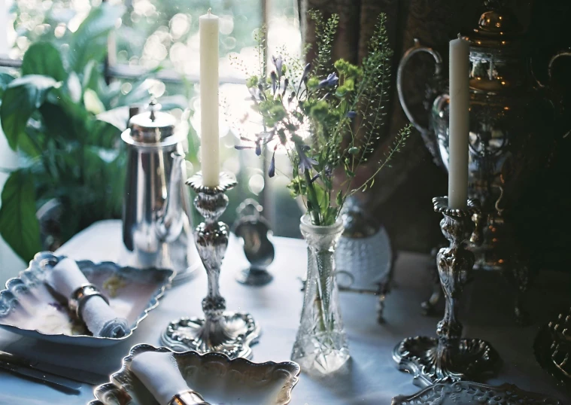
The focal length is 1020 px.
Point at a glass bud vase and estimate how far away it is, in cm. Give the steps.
Position in the image: (321, 304)
Opposite edges: (321, 227), (321, 373)
Span in pixels = 373 − 227 = 146 px
Physical span ≈ 17.2 cm
Depth = focal length × physical span ÷ span in pixels = 1020 × 17.2 ÷ 146 = 120.2 cm
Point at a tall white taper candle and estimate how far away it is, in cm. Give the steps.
Position in the image: (209, 98)
Opposite edges: (209, 10), (209, 186)
Span in pixels = 186 − 10 = 176 px
Physical span ≈ 19.9 cm
Depth = focal length × physical span ÷ span in pixels = 1020 × 19.9 ÷ 176 = 115.3 cm
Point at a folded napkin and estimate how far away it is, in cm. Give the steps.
Position in the image: (92, 306)
Opposite edges: (54, 266), (120, 336)
Span in pixels = √((120 − 54)² + (336 − 266)²) = 96 px
Physical span ≈ 11.9 cm
Depth = focal length × physical span ÷ span in pixels = 1020 × 11.9 ÷ 96 = 126.4 cm
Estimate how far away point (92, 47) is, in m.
1.73
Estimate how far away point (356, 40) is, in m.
1.44
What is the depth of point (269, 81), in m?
1.12
